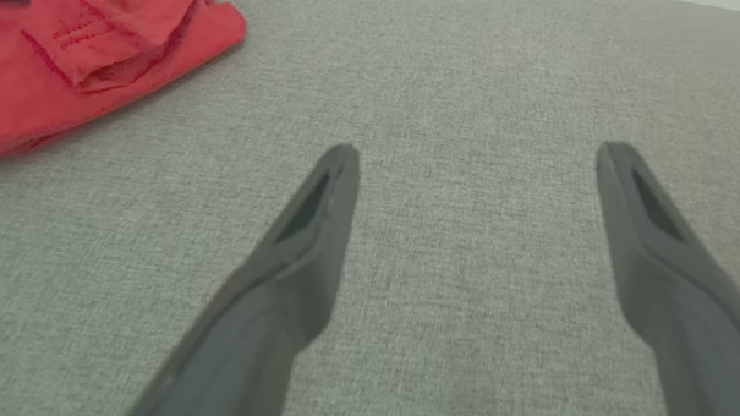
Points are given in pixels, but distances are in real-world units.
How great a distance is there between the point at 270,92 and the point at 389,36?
82 millimetres

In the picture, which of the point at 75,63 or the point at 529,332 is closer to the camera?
the point at 529,332

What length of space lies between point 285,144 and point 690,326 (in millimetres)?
209

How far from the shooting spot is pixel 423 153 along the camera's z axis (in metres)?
0.256

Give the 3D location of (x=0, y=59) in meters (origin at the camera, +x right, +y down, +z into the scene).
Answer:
(-0.140, -0.057, 0.244)

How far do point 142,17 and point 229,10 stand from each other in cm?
6.1

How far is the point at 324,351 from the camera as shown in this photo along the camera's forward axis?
7.86 inches

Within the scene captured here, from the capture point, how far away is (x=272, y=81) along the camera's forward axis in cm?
29.4

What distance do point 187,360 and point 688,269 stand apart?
6.2 centimetres

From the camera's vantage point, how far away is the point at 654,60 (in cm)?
32.2

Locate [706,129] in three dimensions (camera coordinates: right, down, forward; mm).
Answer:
(167, -38, 272)

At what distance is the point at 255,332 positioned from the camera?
78mm

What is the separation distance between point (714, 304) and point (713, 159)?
0.735ft

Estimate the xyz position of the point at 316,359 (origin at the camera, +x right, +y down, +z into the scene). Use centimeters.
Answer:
(-1.6, 4.7, 19.8)

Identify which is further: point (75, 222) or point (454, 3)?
point (454, 3)

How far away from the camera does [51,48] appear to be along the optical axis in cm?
24.1

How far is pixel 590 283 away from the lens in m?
0.211

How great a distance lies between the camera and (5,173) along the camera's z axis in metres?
0.252

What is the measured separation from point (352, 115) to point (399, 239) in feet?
0.244

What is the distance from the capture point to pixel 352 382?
0.194 metres

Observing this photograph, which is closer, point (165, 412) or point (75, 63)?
point (165, 412)

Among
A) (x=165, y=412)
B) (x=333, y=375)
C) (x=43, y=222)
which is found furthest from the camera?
(x=43, y=222)

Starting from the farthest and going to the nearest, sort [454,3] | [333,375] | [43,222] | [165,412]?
[454,3], [43,222], [333,375], [165,412]
